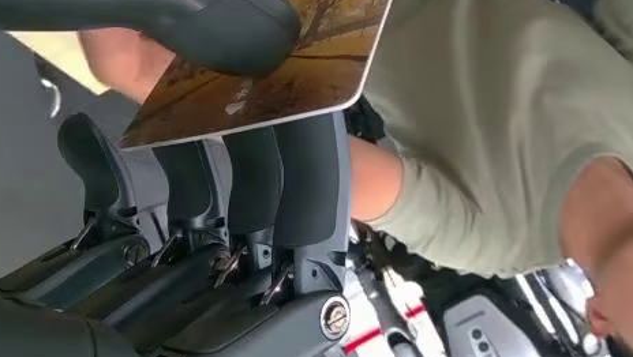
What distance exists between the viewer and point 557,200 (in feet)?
2.25

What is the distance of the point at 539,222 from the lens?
70.0 cm

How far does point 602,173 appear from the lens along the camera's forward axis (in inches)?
26.37

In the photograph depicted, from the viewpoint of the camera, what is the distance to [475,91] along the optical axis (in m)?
0.72

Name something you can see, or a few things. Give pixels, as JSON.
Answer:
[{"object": "orange-brown printed card", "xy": [319, 27]}]

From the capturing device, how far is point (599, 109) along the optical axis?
2.248 ft
